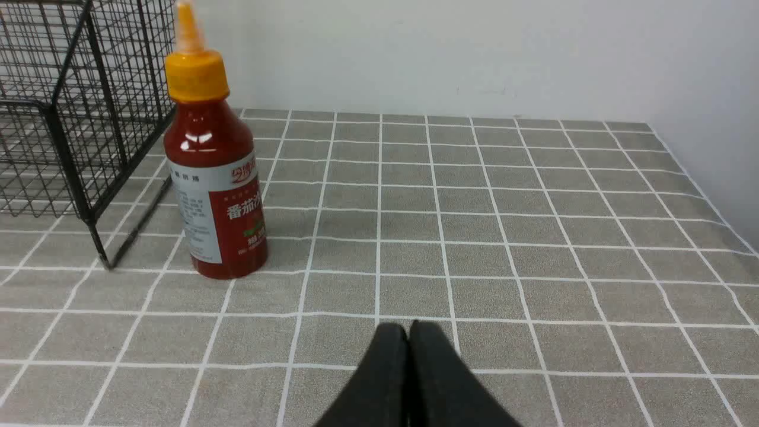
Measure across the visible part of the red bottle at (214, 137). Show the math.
Real span: about 5.1 cm
Edges: (165, 149), (249, 130)
Span in pixels = sqrt((249 - 165)^2 + (149 - 130)^2) = 86 px
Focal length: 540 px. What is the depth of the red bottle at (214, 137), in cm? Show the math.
Distance = focal length * real span / span in pixels = 540 * 5.1 / 86 = 32.0 cm
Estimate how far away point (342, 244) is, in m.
0.42
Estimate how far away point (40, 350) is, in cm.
31.6
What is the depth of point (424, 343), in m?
0.09
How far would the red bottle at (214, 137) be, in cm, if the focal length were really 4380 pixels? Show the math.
Distance = focal length * real span / span in pixels = 4380 * 5.1 / 86 = 259.7 cm
